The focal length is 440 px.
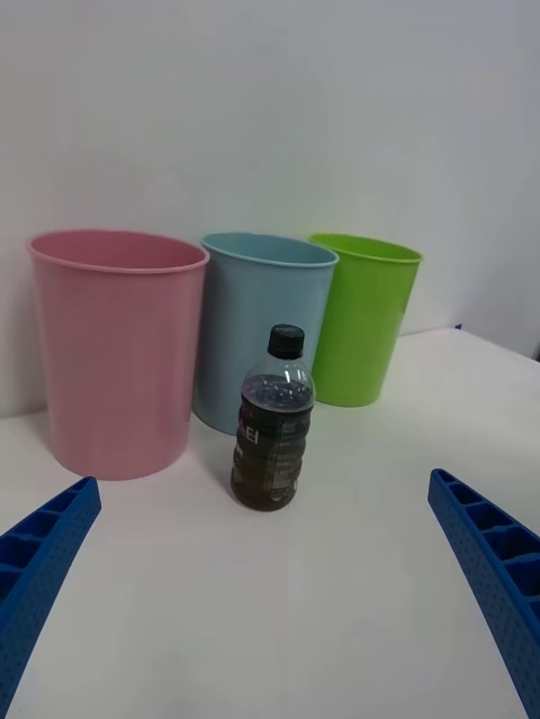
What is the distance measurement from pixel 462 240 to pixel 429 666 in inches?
31.78

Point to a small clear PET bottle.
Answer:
[273, 420]

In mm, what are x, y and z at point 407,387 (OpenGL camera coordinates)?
(235, -42, -744)

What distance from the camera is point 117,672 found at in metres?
0.286

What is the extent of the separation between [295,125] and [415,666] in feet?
1.924

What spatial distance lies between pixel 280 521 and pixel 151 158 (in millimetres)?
410

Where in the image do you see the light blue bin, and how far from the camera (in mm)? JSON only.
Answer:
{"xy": [257, 320], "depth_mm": 485}

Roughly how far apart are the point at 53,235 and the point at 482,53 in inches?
28.17

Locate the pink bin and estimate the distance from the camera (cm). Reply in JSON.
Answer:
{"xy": [117, 347], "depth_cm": 39.1}

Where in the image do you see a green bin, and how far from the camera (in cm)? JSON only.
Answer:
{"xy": [362, 316], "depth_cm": 59.4}

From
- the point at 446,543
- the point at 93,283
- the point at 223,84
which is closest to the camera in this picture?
the point at 93,283

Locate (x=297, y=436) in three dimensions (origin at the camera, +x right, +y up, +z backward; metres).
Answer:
(0.027, -0.069, -0.408)

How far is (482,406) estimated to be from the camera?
71.4 cm

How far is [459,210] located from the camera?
2.805ft

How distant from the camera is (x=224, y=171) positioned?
21.32 inches

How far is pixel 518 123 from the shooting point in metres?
0.836

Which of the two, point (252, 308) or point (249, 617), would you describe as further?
point (252, 308)

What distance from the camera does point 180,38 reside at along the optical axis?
17.78 inches

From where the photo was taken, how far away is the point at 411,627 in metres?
0.338

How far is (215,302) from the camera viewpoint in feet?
1.622

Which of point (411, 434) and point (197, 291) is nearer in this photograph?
point (197, 291)
